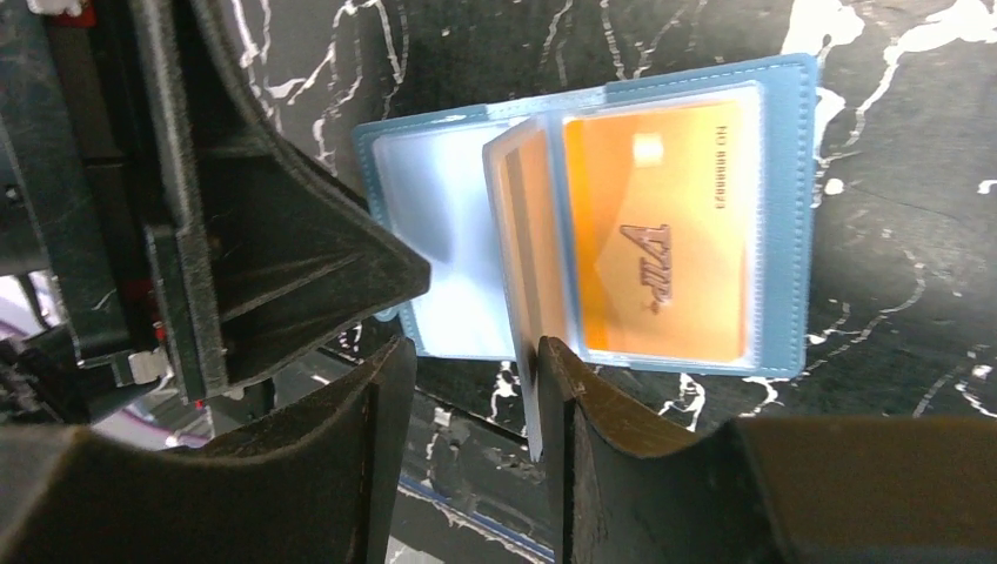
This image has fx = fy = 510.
Would you say the orange credit card is narrower than 3 cm?
A: Yes B: No
Answer: B
To be centred horizontally in the shot, must the orange credit card move to the right or to the left?
A: right B: left
Answer: B
